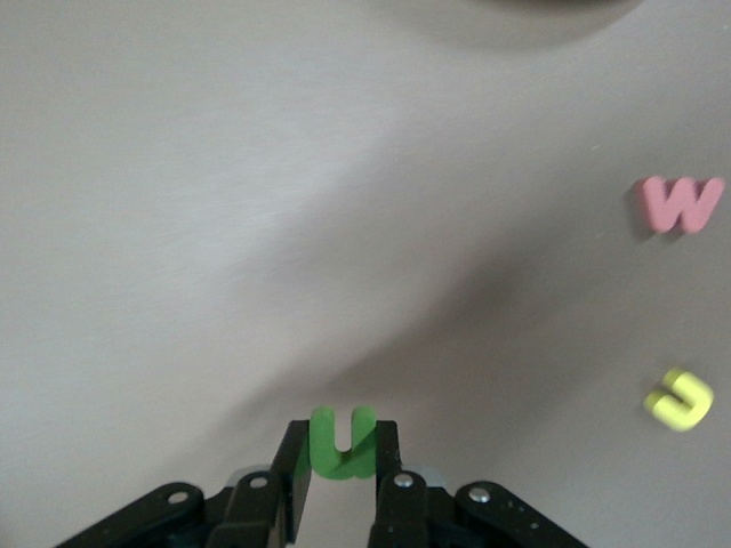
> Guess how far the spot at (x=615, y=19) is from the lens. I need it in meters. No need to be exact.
~0.19 m
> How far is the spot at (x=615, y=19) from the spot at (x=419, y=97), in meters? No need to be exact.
~0.09 m
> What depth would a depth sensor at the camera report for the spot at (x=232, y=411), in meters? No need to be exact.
~0.21 m
